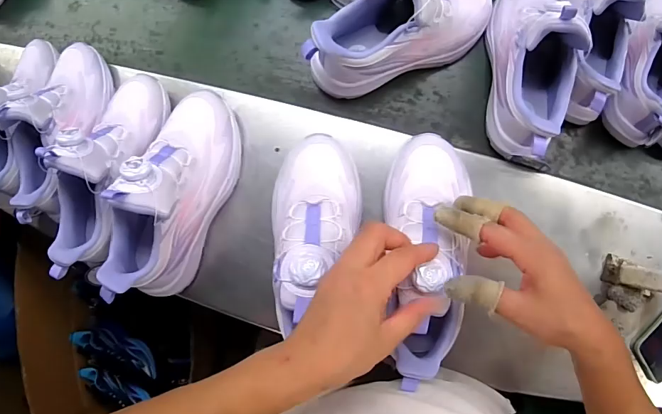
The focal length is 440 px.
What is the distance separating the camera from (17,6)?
55.0 cm

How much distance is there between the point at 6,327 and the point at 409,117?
4.051 feet

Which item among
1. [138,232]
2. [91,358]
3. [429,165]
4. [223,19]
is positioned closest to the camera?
[429,165]

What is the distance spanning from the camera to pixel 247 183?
0.46 metres

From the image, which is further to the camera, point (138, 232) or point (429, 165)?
point (138, 232)

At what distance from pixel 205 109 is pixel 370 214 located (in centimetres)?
20.1

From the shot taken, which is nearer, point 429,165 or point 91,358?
point 429,165

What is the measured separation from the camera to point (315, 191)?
0.39 m

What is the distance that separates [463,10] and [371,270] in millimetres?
309

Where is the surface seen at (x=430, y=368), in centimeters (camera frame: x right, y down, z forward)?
(8.0, 13.2, 33.2)

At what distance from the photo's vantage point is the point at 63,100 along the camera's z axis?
420 mm

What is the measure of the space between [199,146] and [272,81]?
0.12m

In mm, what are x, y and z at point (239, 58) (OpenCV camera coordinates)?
(-108, -175, 490)

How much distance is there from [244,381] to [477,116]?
364mm

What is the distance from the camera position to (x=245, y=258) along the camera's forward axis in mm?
452

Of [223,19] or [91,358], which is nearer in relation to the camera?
[223,19]

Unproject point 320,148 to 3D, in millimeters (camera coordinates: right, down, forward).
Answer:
(-10, -54, 405)

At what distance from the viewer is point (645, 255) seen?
412mm

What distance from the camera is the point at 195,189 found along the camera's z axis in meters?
0.41

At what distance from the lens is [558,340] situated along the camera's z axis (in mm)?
273

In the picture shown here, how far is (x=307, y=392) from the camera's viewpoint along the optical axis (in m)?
0.26

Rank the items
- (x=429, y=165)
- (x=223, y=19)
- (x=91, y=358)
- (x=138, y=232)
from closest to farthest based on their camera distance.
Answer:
(x=429, y=165), (x=138, y=232), (x=223, y=19), (x=91, y=358)

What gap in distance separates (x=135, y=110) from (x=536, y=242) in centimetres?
40.2
